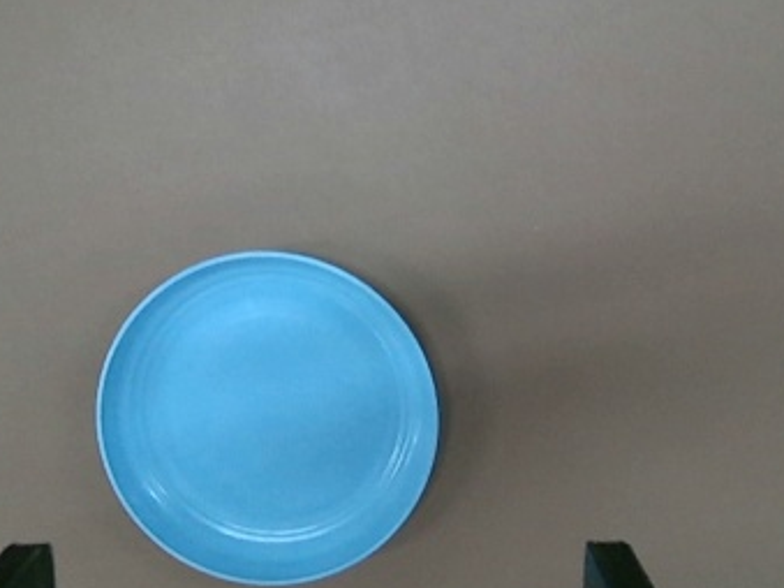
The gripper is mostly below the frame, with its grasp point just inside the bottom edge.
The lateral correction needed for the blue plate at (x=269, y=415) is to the left.
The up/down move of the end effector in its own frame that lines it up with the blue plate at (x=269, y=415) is 8.6 centimeters down.
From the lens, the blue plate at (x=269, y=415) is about 53.5 centimeters away.
